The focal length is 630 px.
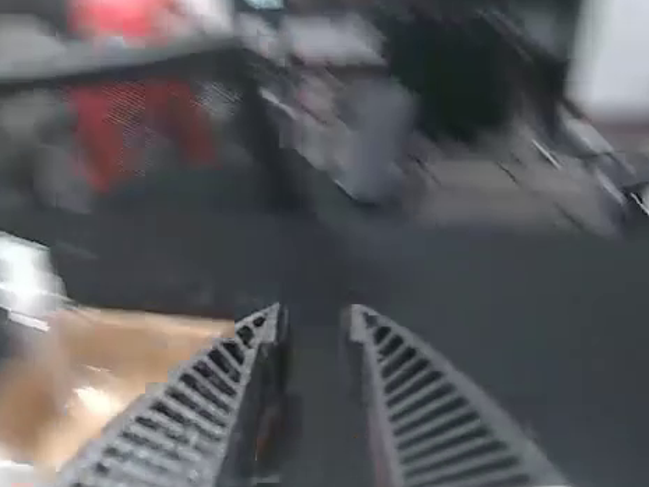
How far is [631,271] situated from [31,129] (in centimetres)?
50.4

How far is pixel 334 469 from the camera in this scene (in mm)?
379

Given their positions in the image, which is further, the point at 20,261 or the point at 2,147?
the point at 2,147

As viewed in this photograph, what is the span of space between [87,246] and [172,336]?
0.22 metres

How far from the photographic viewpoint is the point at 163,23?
179.7 cm

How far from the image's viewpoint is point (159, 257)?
535 millimetres

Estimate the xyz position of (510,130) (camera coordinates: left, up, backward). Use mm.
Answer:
(-457, 279, -1536)

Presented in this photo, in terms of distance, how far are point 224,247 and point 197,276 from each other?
1.38 inches

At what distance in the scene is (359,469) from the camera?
0.38 m

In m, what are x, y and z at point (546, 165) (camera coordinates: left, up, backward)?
(-0.530, 0.187, -1.491)

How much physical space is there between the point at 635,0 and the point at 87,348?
152.0 centimetres

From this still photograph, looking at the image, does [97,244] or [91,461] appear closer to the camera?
[91,461]

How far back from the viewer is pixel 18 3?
184.0 centimetres

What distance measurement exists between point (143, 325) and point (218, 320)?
0.10 metres

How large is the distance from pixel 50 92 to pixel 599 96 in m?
1.55

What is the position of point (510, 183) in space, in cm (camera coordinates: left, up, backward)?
(-43.5, 14.1, -146.7)

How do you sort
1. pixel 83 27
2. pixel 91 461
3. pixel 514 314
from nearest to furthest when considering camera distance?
pixel 91 461 → pixel 514 314 → pixel 83 27

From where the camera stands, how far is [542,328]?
42.7cm

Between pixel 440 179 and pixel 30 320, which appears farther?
pixel 440 179

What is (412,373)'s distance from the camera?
0.345 feet

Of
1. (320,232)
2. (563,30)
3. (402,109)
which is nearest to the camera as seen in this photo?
(320,232)

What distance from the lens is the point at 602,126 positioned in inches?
66.14

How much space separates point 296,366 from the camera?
434 mm
